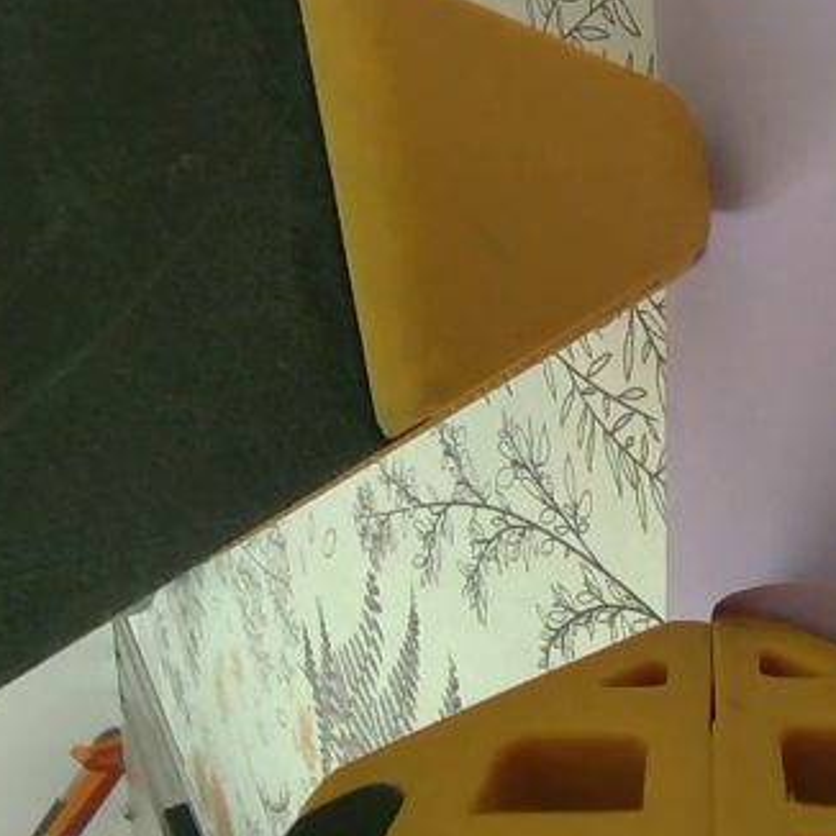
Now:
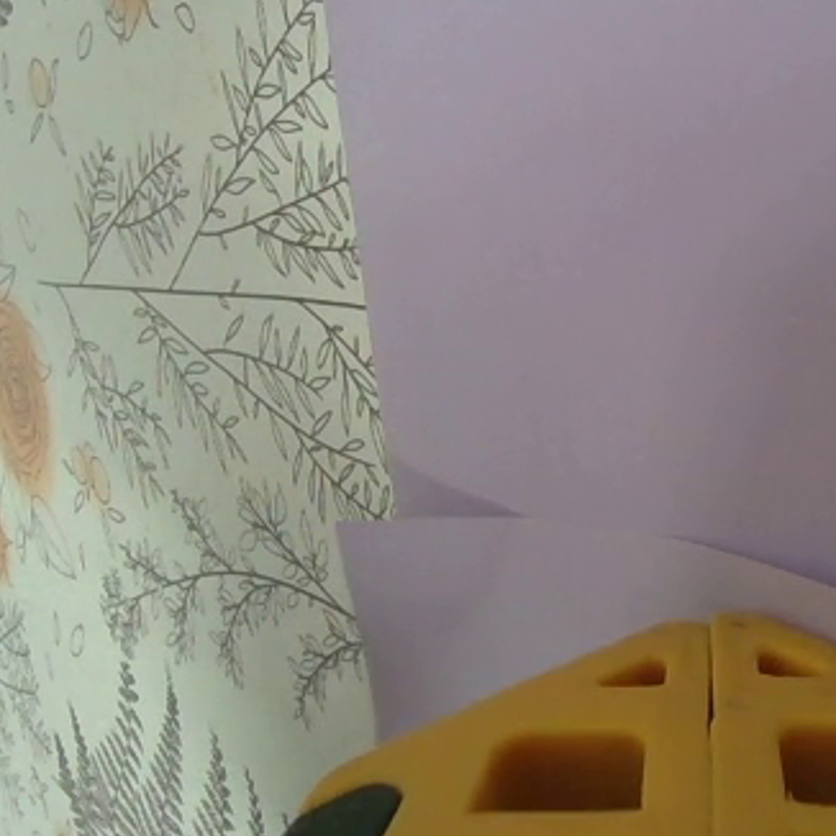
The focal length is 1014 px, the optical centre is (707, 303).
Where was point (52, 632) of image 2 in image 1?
[307, 529]
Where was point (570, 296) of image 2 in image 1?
out of view
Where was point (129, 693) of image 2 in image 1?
[373, 603]
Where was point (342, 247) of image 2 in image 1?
hidden
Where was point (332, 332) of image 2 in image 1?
hidden
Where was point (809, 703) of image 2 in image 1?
on the gripper
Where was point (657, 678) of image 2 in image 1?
on the gripper
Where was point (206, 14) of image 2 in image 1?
out of view
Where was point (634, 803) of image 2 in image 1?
on the gripper
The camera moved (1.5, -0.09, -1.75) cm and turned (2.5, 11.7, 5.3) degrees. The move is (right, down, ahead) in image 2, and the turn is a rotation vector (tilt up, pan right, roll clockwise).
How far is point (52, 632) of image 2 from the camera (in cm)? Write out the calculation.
In image 1: (307, 529)
Lens distortion: too large to triangulate
Depth by eye ~ 23.3 cm
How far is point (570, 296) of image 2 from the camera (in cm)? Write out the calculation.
In image 1: out of view, so can't triangulate
Depth by eye ~ 10.2 cm
